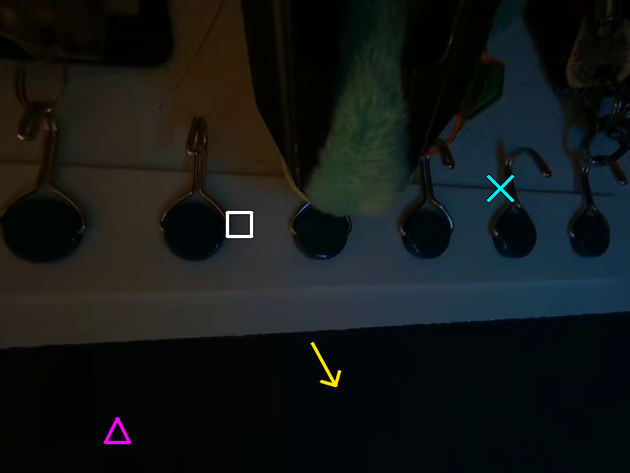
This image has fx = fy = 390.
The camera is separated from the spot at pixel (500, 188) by 168 millimetres.
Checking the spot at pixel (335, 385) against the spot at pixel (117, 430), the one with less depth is the spot at pixel (117, 430).
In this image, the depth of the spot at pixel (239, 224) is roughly 135 millimetres.
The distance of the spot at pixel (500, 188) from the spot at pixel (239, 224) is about 113 millimetres.
